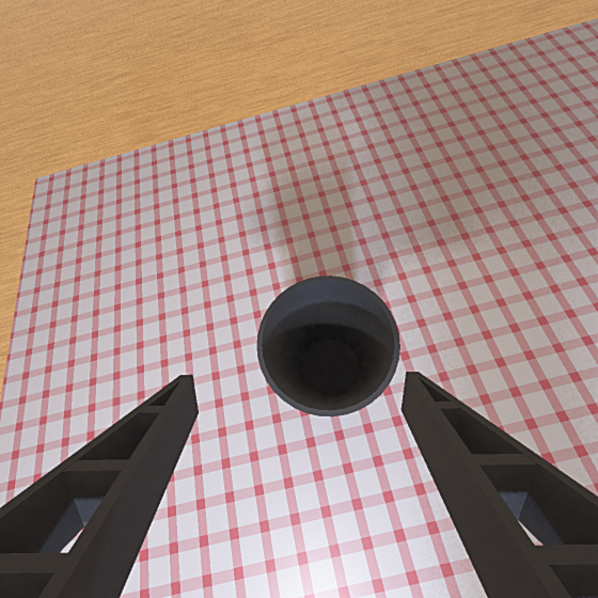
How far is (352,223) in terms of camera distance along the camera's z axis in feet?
1.03

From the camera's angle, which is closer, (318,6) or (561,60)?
(561,60)

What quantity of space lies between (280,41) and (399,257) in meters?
2.08

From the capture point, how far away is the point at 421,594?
0.654 feet

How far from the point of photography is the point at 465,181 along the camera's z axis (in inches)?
12.38

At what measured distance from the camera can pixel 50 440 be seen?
0.883ft

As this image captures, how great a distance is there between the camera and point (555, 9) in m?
1.53

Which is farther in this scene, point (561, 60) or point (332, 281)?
point (561, 60)

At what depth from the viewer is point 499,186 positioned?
1.006ft

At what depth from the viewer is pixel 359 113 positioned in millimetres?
370

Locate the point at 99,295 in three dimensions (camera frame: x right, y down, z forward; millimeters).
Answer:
(-218, -4, 320)

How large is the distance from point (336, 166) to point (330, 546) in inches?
14.26

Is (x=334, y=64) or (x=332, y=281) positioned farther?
(x=334, y=64)

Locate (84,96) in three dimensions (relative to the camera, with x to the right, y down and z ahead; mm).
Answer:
(-1298, -1227, 1775)

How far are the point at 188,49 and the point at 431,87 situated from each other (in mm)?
2112

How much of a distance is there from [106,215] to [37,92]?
2387 mm

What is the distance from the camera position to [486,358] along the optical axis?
0.814 ft
